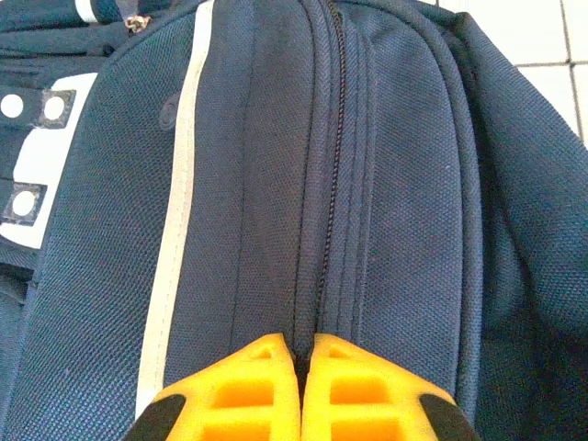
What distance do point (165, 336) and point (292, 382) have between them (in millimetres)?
56

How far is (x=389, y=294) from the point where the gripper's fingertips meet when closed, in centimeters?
3.2

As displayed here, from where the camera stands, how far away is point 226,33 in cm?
12.7

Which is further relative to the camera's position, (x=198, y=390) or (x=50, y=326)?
(x=50, y=326)

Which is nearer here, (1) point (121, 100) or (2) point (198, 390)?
(2) point (198, 390)

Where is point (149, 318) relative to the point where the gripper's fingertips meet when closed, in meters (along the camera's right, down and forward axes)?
(-0.045, -0.005, 0.017)

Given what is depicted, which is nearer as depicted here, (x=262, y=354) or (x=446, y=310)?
(x=262, y=354)

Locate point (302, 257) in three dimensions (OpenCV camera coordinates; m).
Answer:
(0.003, 0.009, 0.093)

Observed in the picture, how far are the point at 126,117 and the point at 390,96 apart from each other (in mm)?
97

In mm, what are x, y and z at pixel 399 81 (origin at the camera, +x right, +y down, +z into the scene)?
(37, -48, 124)

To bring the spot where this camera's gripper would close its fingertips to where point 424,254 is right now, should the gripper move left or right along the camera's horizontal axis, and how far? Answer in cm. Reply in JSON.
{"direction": "right", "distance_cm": 3.8}

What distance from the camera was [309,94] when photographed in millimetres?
100

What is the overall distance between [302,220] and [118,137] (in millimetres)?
84

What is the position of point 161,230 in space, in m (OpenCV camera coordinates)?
(-0.043, 0.002, 0.119)

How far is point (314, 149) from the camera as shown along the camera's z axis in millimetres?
96

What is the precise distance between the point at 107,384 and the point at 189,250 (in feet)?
0.154

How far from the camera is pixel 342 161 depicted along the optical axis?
0.322 ft

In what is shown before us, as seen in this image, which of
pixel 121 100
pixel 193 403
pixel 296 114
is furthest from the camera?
pixel 121 100

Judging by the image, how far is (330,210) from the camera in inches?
3.79

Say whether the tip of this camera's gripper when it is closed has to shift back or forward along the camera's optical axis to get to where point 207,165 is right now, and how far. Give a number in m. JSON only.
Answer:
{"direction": "forward", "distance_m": 0.024}

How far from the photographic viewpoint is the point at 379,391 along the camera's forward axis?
69 mm

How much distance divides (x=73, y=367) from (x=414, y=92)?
0.464 feet

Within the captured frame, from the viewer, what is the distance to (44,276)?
0.128 meters

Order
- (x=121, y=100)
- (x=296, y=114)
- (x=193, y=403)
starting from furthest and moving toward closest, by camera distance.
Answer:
(x=121, y=100)
(x=296, y=114)
(x=193, y=403)

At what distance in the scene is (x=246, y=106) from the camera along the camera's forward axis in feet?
0.386

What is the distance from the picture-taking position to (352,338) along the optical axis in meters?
0.093

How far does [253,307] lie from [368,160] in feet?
0.173
